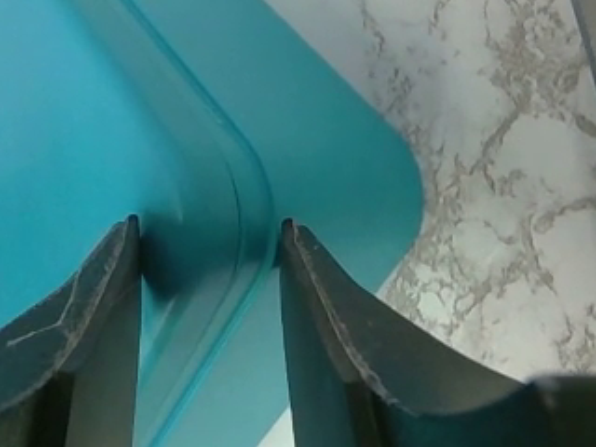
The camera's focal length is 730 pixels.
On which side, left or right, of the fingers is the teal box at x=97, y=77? Left.
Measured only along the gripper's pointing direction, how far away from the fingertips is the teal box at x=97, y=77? 0.034 meters.
